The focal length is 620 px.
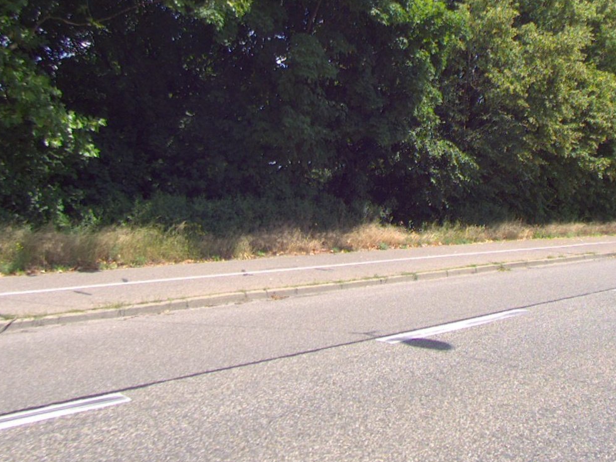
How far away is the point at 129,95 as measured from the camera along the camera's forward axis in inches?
613

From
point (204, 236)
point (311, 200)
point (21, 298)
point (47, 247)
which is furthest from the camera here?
point (311, 200)

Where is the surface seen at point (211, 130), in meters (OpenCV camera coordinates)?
(-2.42, -2.42, 15.44)

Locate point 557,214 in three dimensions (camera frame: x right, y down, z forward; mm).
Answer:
(9457, -640, 23915)

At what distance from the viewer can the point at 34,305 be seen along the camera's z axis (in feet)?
26.4

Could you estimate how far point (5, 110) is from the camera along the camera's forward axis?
10966mm

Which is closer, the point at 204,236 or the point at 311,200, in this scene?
the point at 204,236

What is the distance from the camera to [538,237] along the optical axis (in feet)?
68.6

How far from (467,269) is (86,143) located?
29.8 feet

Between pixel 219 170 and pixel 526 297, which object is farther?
pixel 219 170

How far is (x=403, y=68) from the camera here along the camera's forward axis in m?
15.5

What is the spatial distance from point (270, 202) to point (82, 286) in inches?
265

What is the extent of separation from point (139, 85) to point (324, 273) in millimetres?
7792

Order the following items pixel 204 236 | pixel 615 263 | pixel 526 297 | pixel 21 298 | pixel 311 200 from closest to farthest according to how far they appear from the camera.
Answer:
pixel 21 298 → pixel 526 297 → pixel 204 236 → pixel 615 263 → pixel 311 200

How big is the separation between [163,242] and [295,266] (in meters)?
2.76

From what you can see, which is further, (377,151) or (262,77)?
(377,151)

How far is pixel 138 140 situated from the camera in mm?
16336

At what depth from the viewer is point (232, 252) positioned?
13429 millimetres

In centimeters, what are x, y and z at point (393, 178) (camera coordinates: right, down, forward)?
(281, -168, 2053)

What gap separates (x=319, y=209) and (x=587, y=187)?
13153 millimetres

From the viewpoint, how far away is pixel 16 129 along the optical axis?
12.1 meters

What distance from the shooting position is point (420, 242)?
17331 mm

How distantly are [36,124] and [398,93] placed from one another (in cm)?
863
